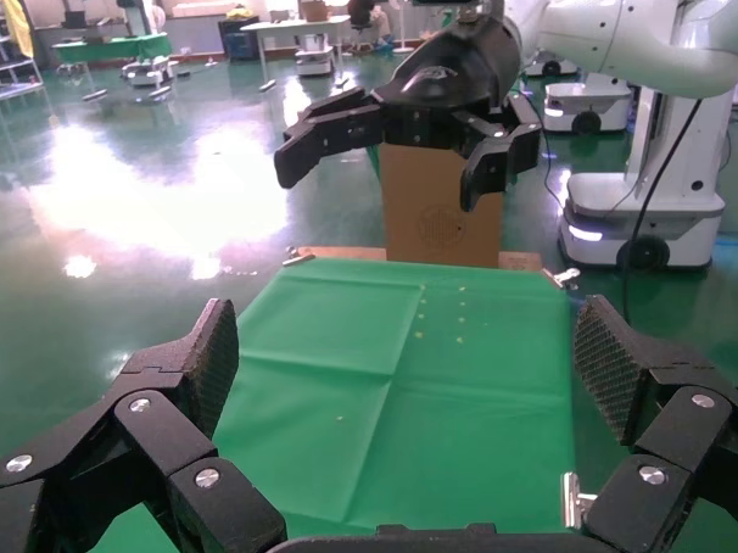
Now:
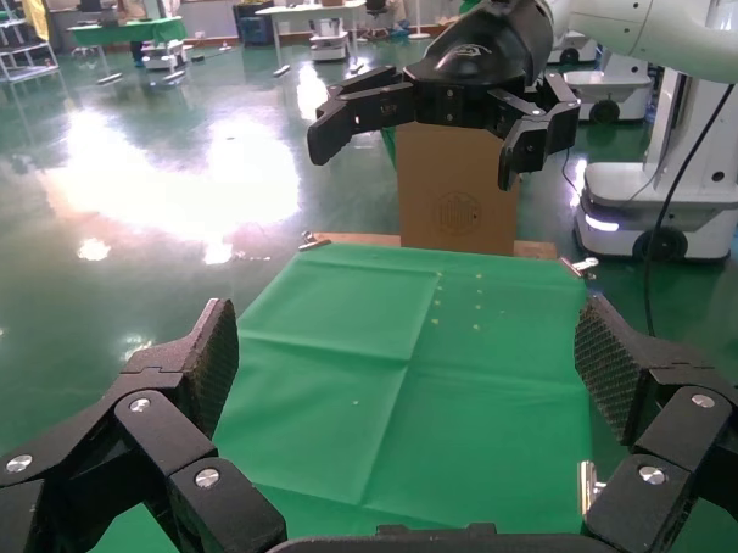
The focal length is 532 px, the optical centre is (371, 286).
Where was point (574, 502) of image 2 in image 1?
[558, 513]
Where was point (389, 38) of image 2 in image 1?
[373, 52]
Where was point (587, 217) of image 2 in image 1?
[571, 227]
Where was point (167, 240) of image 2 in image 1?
[153, 256]
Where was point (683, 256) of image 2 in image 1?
[666, 264]
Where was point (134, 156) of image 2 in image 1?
[120, 172]
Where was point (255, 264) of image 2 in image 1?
[241, 279]
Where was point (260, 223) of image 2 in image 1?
[246, 238]
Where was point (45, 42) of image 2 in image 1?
[30, 59]
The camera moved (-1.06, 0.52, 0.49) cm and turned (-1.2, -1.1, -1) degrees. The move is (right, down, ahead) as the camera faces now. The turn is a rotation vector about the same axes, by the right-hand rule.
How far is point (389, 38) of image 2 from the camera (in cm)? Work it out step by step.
In image 1: (373, 52)
Lens distortion: small
Without the rotation = (373, 52) rotated by (1.2, 1.1, 1) degrees = (388, 39)
Parallax in x = 388 − 389 = -1 px, too small to triangulate
Depth ≈ 499.1 cm
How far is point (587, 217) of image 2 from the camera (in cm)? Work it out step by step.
In image 1: (571, 227)
Lens distortion: small
Without the rotation = (571, 227) rotated by (1.2, 1.1, 1) degrees = (584, 219)
Parallax in x = 584 − 587 = -3 px, too small to triangulate
Depth ≈ 193.1 cm
